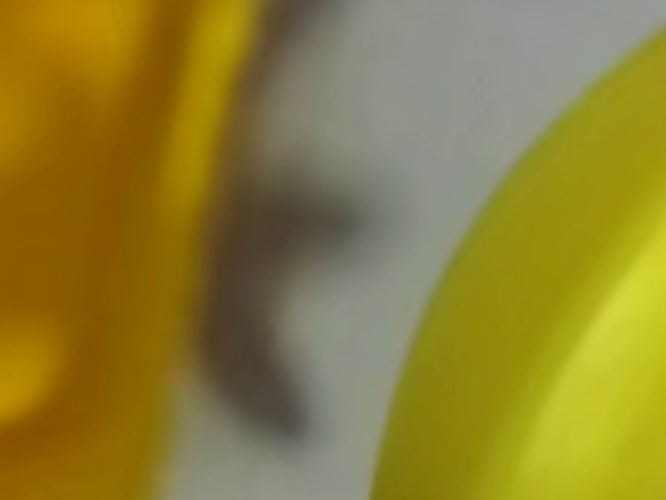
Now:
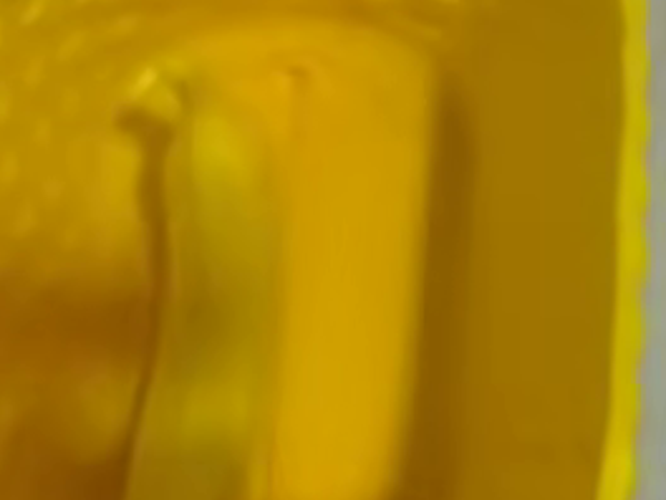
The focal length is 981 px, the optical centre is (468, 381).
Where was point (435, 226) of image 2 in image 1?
[125, 134]
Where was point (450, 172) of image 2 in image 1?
[146, 81]
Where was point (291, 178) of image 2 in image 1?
out of view
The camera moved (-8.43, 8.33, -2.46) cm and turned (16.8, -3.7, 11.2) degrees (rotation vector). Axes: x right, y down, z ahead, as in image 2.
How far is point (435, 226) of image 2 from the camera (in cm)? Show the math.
Same point in image 1: (125, 134)
Lens distortion: too large to triangulate
Depth by eye ≈ 33.3 cm
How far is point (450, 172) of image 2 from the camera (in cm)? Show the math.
Same point in image 1: (146, 81)
Lens distortion: too large to triangulate
Depth by eye ≈ 33.0 cm
